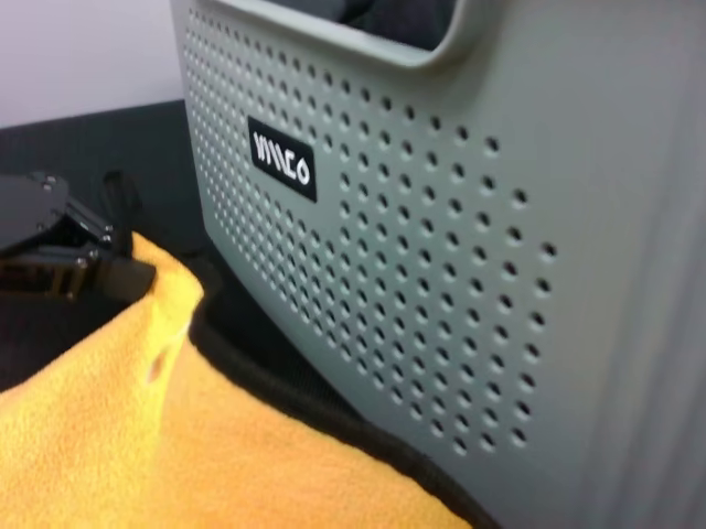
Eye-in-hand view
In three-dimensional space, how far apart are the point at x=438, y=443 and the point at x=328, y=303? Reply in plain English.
The actual distance between the point at x=438, y=443 and the point at x=328, y=303 is close to 2.7 inches.
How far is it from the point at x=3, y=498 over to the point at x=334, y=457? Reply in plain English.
The 3D distance between the point at x=3, y=498 and the point at x=334, y=457 comes to 4.5 inches.
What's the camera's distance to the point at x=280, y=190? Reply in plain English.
The image puts the point at x=280, y=190 at a depth of 10.3 inches.
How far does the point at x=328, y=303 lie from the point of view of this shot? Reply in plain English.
The distance from the camera to the point at x=328, y=303 is 10.1 inches.
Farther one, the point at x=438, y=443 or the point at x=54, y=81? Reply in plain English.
Of the point at x=438, y=443 and the point at x=54, y=81, the more remote from the camera is the point at x=54, y=81.
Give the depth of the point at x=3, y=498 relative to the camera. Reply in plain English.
The point at x=3, y=498 is at a depth of 9.2 inches.
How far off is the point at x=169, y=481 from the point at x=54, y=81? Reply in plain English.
The 3D distance between the point at x=54, y=81 and the point at x=169, y=481 comes to 18.2 inches.
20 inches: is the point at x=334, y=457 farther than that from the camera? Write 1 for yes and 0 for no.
0
